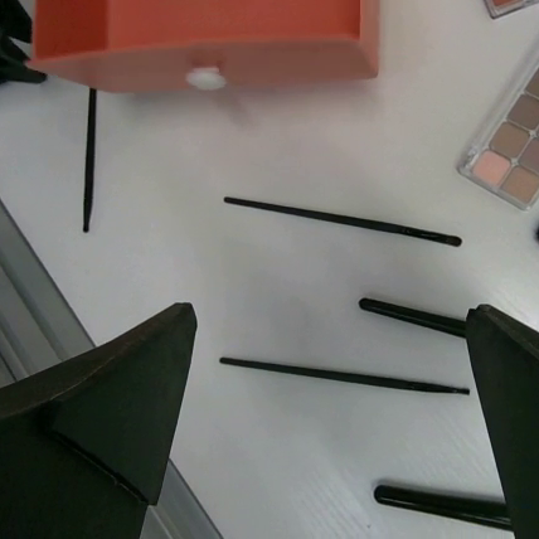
1. After a vertical flip of this frame, where would the orange-red box at (137, 10) appear: left or right?
left
2. If someone said the camera shows the multicoloured palette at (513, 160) on the gripper's left, would you disagree or agree?
disagree
3. Where, right or left, would the orange-red box at (137, 10) be in a top-bottom flipped copy of the picture?
left
4. To get rid of the multicoloured palette with a single half-width crop, which side should I cut away, left or right?
right
